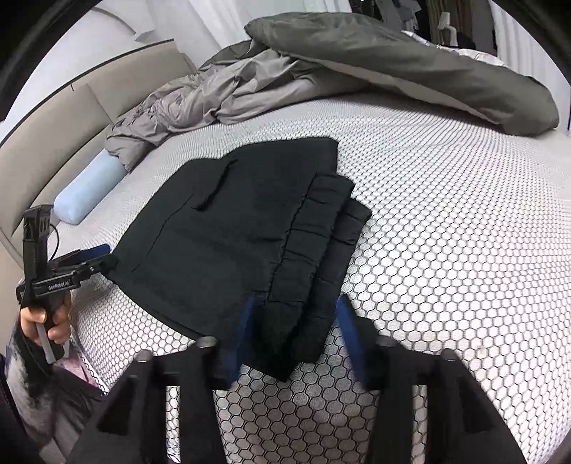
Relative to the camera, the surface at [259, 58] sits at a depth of 52.9 cm.
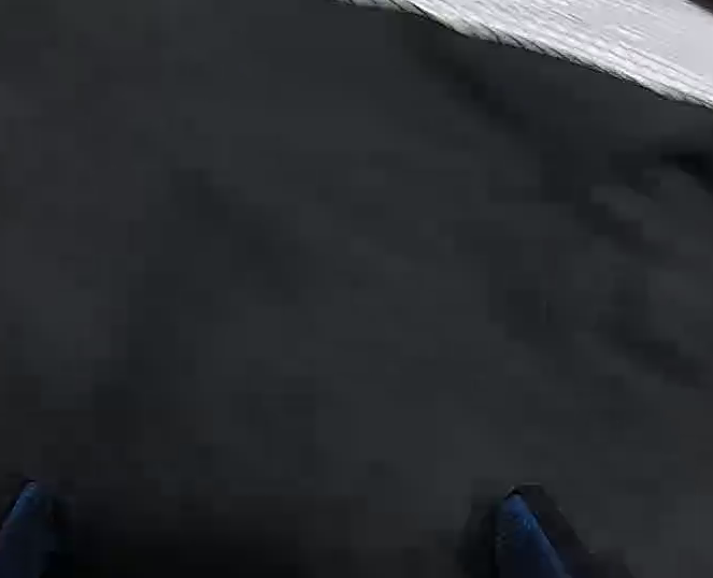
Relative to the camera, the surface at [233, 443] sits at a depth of 12.9 cm.
